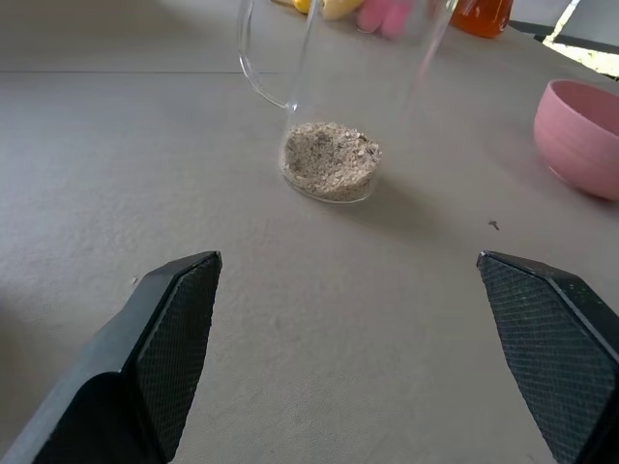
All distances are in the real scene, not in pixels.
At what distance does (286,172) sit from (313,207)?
0.031m

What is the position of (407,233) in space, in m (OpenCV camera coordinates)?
(0.055, -0.001, 0.218)

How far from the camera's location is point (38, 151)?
0.190 meters

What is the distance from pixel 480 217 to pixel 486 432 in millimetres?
138

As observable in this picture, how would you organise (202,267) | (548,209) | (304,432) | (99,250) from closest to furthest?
(202,267) < (304,432) < (99,250) < (548,209)

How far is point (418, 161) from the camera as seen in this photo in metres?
0.276

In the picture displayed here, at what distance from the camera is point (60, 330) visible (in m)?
0.132

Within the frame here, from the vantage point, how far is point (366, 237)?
20.7cm

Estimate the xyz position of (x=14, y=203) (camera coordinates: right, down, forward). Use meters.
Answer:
(-0.130, -0.014, 0.165)

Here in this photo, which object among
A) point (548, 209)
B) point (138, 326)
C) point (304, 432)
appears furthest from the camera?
point (548, 209)

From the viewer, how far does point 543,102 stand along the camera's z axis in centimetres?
29.6

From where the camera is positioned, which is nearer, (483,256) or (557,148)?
(483,256)

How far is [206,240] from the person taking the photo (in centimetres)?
17.9

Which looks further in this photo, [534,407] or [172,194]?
[172,194]

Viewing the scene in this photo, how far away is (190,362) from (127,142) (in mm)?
174

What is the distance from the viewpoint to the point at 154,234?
0.571 feet

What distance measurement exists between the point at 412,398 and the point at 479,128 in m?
0.279

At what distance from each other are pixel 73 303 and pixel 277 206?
0.345 ft

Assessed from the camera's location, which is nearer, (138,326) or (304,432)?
(138,326)

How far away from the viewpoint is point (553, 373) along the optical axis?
7.1 cm

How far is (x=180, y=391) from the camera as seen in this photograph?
0.073m

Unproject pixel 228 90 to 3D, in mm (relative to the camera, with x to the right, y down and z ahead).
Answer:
(-61, -107, 281)

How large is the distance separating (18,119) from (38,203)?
68 mm
